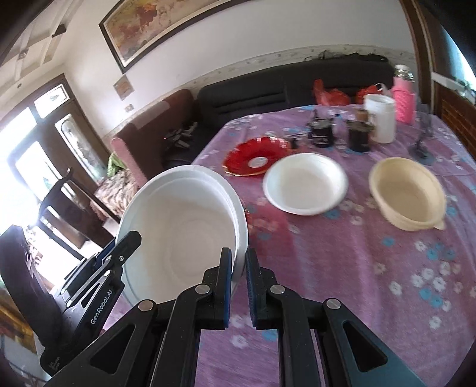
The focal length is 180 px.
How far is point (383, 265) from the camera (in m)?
0.173
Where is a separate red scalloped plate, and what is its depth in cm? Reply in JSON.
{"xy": [253, 156], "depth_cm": 45.1}
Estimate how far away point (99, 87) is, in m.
1.688
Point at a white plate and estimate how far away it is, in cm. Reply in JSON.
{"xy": [305, 183], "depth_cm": 31.0}
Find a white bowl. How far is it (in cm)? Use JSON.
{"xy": [187, 214], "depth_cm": 19.2}
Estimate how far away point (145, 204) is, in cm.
18.4
